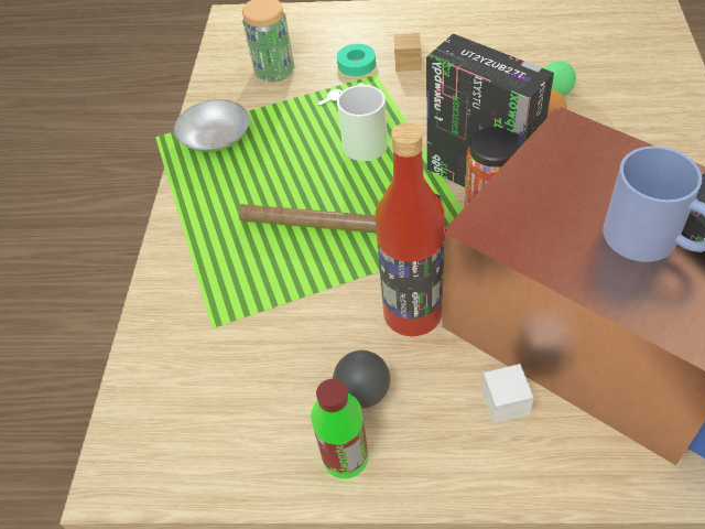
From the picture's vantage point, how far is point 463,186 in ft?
3.499

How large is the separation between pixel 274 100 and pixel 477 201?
0.538m

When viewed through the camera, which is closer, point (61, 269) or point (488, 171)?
point (488, 171)

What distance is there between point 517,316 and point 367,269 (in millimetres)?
256

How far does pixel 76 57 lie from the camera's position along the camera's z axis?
2628 millimetres

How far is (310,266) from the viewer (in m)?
0.999

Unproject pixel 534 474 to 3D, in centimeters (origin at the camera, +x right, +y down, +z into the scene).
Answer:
(19.9, 22.9, 79.1)

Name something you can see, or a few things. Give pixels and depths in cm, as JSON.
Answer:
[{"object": "jar", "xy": [268, 40], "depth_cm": 118.7}, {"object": "bottle", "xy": [410, 240], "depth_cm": 77.0}, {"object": "mug", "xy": [362, 129], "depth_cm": 106.8}]

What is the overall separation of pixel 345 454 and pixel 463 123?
0.469m

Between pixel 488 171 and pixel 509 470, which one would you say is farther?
pixel 488 171

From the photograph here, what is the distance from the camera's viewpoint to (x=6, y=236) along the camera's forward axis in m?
2.114

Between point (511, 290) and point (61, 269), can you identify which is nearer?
point (511, 290)

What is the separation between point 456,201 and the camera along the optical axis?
41.38 inches

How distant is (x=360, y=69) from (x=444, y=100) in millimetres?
310

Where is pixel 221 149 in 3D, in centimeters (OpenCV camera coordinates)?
(-19.9, -17.6, 113.2)

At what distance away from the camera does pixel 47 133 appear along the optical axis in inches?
93.71

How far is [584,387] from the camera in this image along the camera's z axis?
798mm

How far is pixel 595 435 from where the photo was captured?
81.2 centimetres
